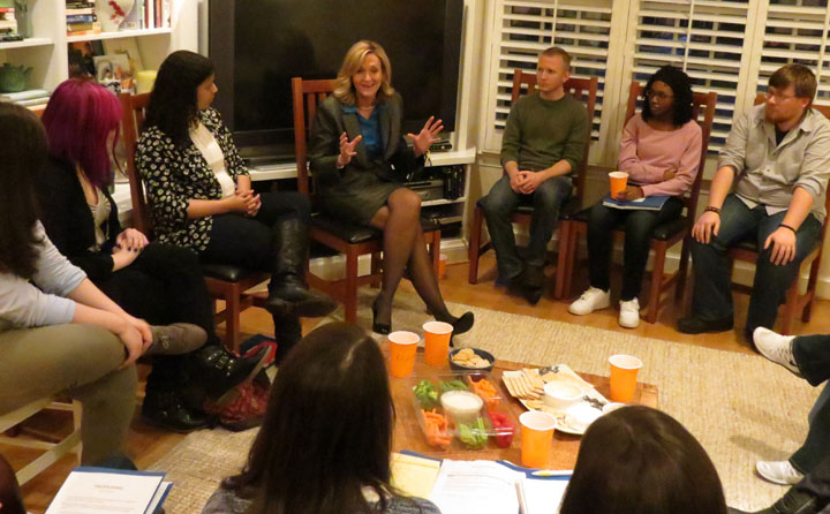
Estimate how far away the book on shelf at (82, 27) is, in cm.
320.9
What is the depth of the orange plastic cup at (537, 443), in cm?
207.4
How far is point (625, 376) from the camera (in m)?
2.357
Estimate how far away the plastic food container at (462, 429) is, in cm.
221.7
